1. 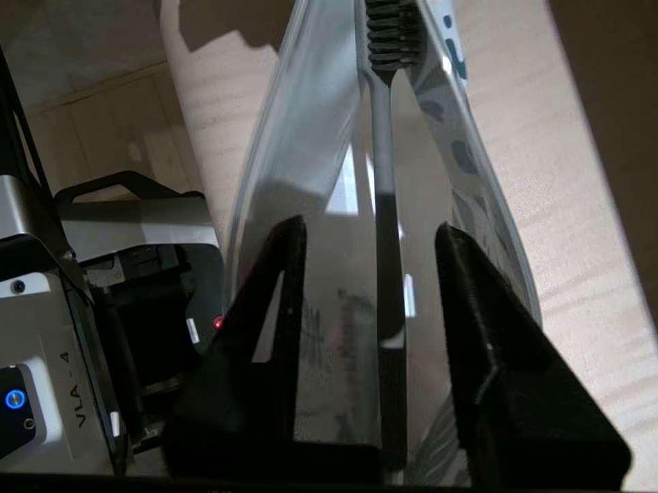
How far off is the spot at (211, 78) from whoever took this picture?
Around 23.9 centimeters.
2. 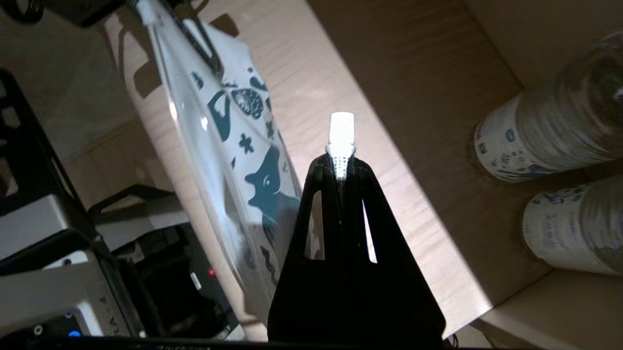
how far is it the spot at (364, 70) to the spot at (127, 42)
Around 24.6 centimeters.
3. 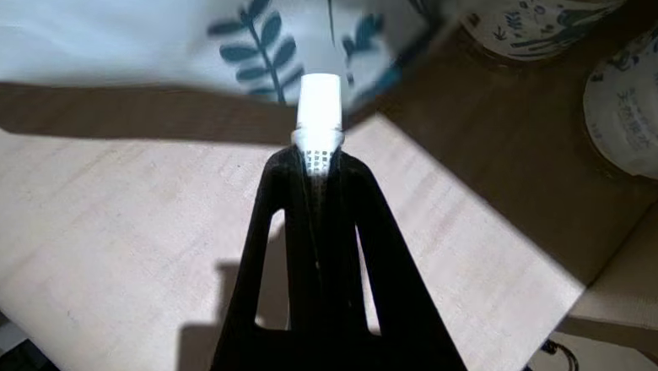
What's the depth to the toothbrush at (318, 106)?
Around 11.8 centimeters.
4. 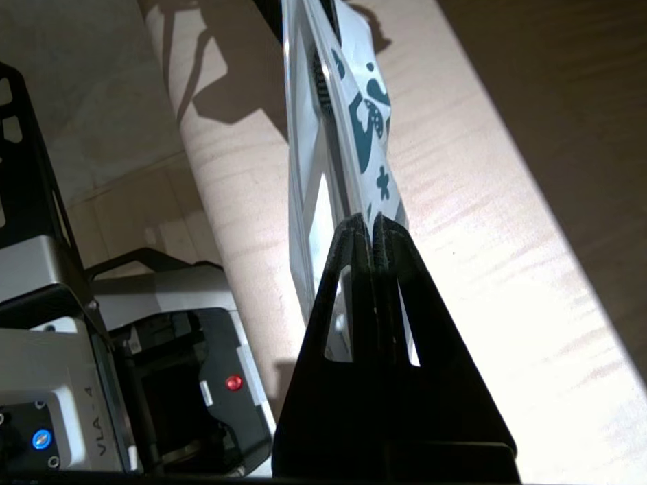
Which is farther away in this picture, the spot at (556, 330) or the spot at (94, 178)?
The spot at (94, 178).
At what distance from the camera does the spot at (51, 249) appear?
Around 43.6 centimeters.
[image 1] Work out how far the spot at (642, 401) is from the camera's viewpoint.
Around 22.4 centimeters.
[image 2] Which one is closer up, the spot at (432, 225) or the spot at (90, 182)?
The spot at (432, 225).
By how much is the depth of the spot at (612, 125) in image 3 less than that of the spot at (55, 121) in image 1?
82.6 centimeters.
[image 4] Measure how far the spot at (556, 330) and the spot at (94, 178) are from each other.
Around 125.3 centimeters.
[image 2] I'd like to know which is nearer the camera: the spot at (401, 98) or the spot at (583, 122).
The spot at (583, 122).
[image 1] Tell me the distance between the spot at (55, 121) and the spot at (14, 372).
Around 90.1 centimeters.
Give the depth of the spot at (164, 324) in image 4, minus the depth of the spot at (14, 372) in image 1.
45.9 centimeters.
